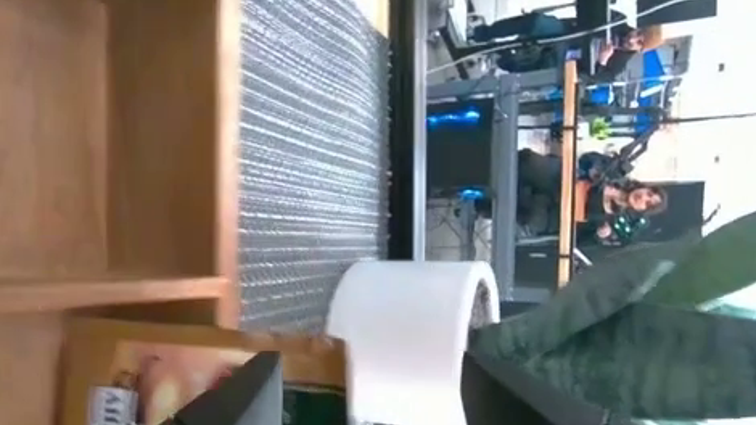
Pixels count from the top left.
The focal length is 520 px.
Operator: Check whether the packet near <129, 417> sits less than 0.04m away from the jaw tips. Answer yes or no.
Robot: No
